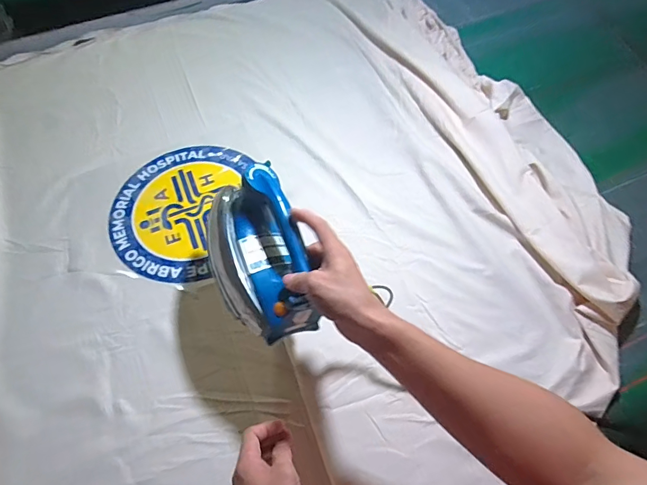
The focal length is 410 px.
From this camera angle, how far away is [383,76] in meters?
0.913

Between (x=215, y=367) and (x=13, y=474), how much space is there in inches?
10.90

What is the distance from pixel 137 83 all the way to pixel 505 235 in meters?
0.844

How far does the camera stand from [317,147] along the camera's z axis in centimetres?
81.4

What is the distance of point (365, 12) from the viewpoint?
3.343ft

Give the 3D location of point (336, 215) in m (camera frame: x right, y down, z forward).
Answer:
(0.023, -0.048, 0.733)

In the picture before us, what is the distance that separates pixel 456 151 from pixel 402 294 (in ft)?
0.999

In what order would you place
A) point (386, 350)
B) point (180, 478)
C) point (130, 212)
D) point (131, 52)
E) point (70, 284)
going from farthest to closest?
point (131, 52), point (130, 212), point (70, 284), point (180, 478), point (386, 350)

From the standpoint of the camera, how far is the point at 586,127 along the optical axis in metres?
1.161

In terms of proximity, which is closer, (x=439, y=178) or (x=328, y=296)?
(x=328, y=296)

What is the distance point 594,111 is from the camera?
111.7 cm

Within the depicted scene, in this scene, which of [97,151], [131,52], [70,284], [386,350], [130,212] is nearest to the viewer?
[386,350]

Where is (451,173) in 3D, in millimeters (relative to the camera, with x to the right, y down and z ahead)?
(232, -124, 751)

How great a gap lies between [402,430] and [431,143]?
514 mm

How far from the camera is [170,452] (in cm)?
54.6

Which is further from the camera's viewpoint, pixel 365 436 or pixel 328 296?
pixel 365 436

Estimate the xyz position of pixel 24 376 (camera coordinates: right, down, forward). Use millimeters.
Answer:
(-438, 197, 603)

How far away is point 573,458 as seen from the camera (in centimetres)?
33.9

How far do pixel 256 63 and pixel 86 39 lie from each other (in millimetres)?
460

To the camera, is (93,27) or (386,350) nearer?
(386,350)

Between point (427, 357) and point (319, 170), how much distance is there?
1.559 ft

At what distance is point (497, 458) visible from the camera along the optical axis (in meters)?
0.371

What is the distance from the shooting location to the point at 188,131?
0.854 metres
